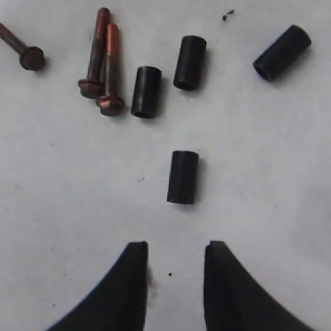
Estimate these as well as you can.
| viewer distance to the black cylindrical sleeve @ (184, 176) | 0.237 m |
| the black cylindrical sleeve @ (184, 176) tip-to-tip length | 0.034 m |
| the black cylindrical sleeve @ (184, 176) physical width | 0.018 m |
